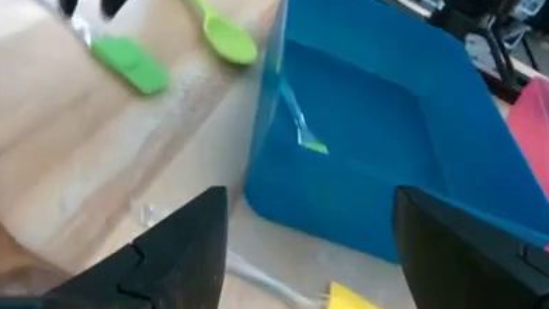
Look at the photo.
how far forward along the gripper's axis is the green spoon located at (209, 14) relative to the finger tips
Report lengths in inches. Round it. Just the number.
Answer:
12
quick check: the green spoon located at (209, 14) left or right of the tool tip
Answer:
left
